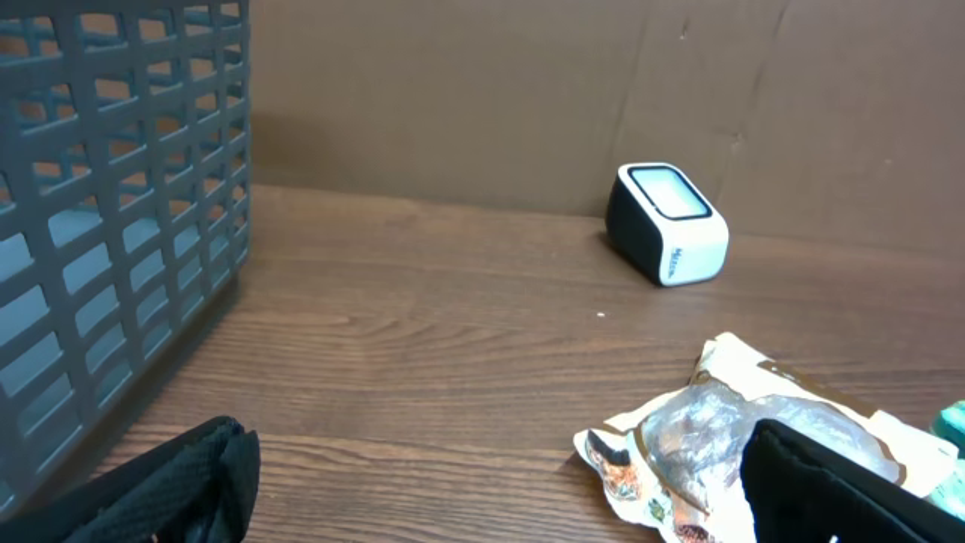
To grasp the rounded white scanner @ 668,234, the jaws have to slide right.
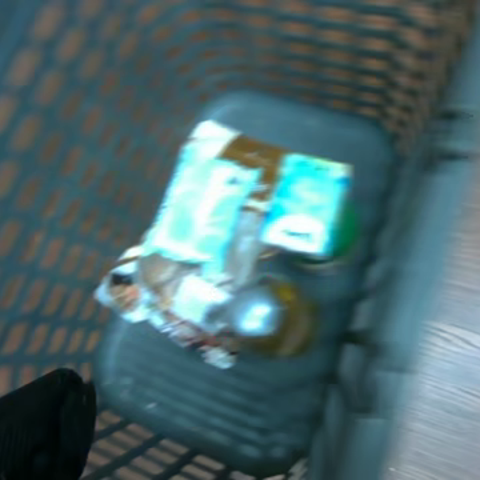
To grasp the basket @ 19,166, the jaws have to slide left.
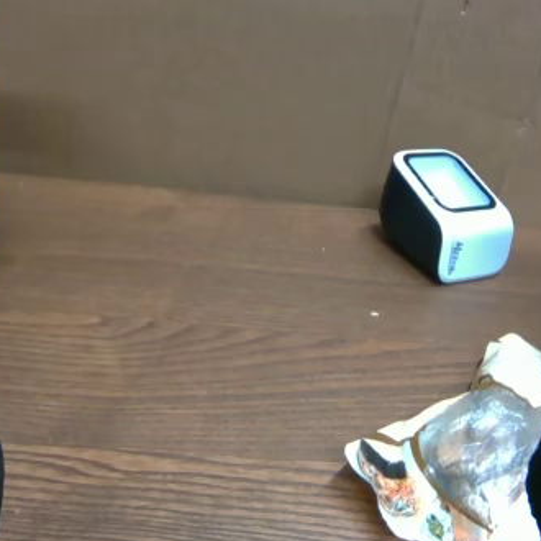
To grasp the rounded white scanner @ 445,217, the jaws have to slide right.
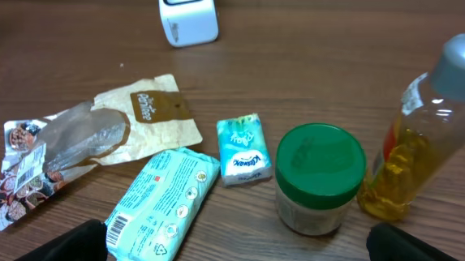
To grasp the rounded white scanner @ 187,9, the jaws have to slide left.
